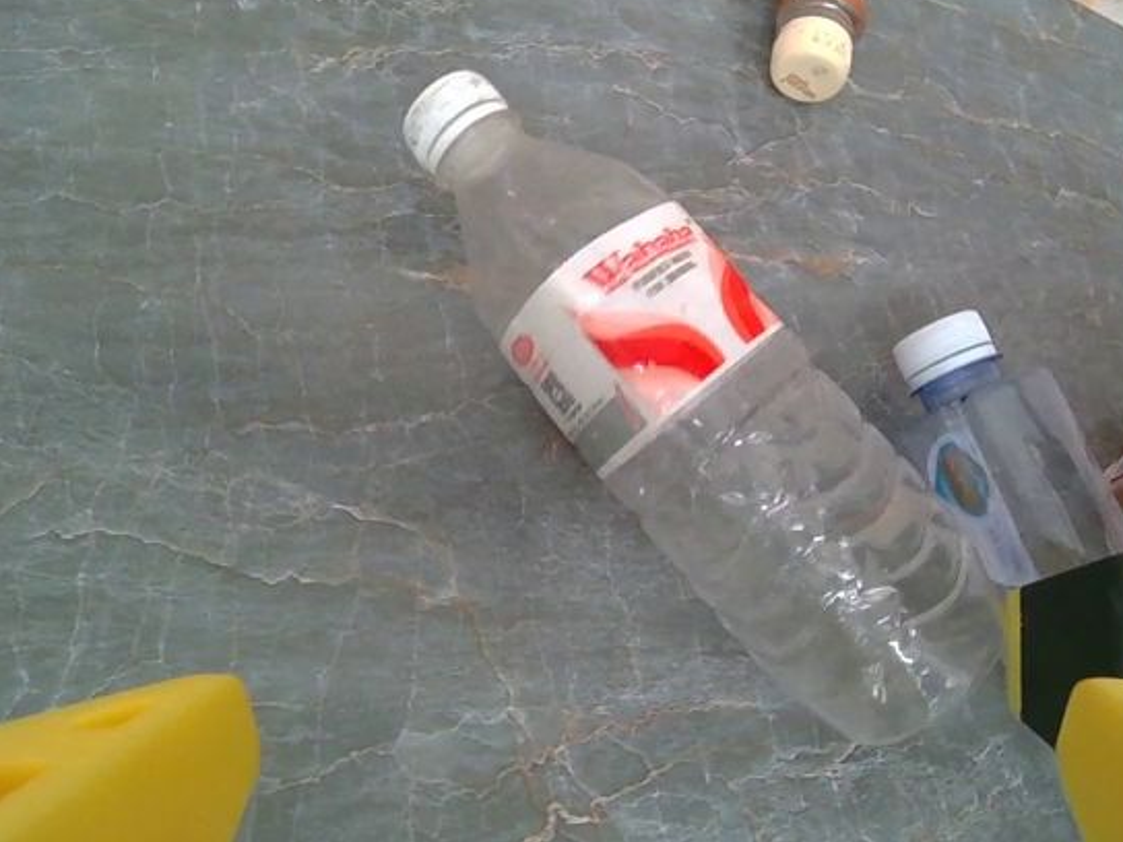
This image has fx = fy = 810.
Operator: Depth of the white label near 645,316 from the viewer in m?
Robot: 0.209
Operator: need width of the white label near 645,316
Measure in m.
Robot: 0.065
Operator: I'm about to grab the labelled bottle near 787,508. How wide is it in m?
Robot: 0.065
